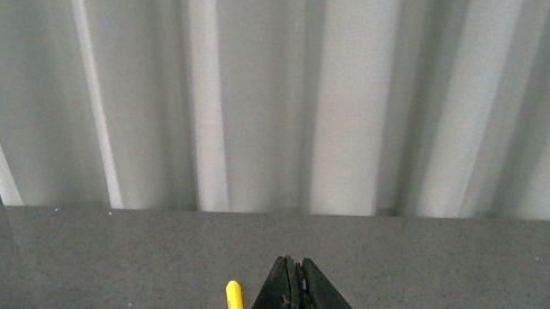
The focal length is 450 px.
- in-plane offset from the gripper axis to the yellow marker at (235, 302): left by 2.0 cm, then down by 28.2 cm
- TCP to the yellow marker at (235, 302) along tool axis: 25.8 cm
